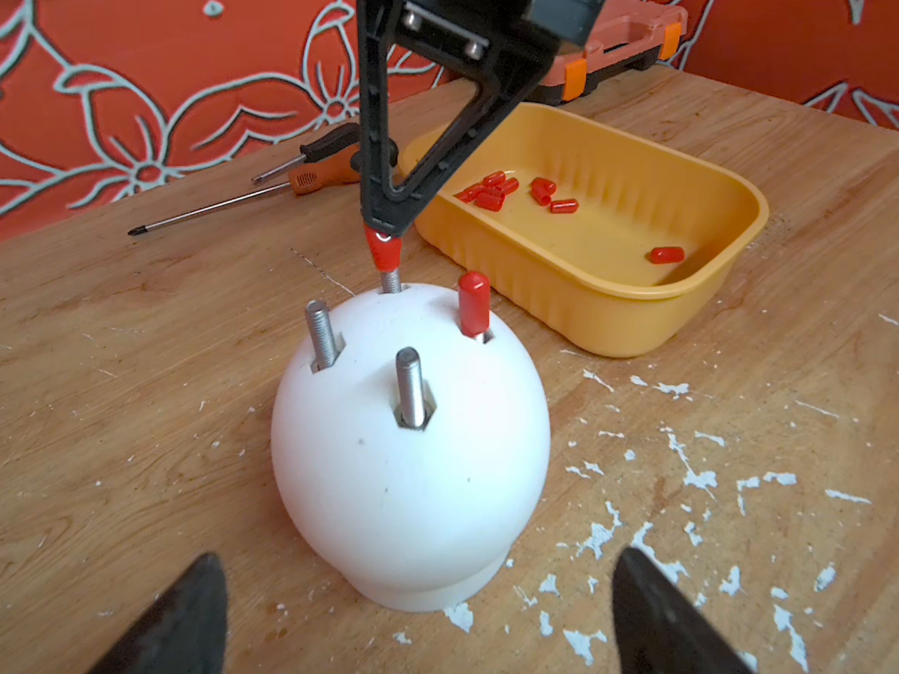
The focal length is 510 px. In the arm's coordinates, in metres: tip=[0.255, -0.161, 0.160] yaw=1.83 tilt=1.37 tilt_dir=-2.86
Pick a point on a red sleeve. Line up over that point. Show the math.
Red sleeve: at (472, 304)
Spot straight below the gripper: below the image
Offset right in the image ≈ 0.020 m
Offset up in the image ≈ 0.101 m
Image right, in the arm's axes = (cos(yaw), sin(yaw)) = (cos(1.83), sin(1.83)) = (-0.256, 0.967)
Image up, in the arm's axes = (-sin(yaw), cos(yaw)) = (-0.967, -0.256)
Move = offset right × image right + offset up × image up = 0.020 × (-0.256, 0.967) + 0.101 × (-0.967, -0.256) = (-0.103, -0.007) m
New position = tip + move = (0.255, -0.161) + (-0.103, -0.007) = (0.152, -0.168) m
Length of the move = √((-0.103)² + (-0.007)²) = 0.103 m
Already lined up (within 0.02 m)? 0.103 ≥ 0.02, so no
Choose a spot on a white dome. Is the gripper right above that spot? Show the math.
White dome: at (408, 446)
Spot straight below the gripper: below the image
Offset right in the image ≈ -0.006 m
Offset up in the image ≈ 0.060 m
Image right, in the arm's axes = (cos(yaw), sin(yaw)) = (cos(1.83), sin(1.83)) = (-0.256, 0.967)
Image up, in the arm's axes = (-sin(yaw), cos(yaw)) = (-0.967, -0.256)
Move = offset right × image right + offset up × image up = -0.006 × (-0.256, 0.967) + 0.060 × (-0.967, -0.256) = (-0.056, -0.021) m
New position = tip + move = (0.255, -0.161) + (-0.056, -0.021) = (0.199, -0.182) m
Length of the move = √((-0.056)² + (-0.021)²) = 0.060 m
Lined up (within 0.02 m)? 0.060 ≥ 0.02, so no
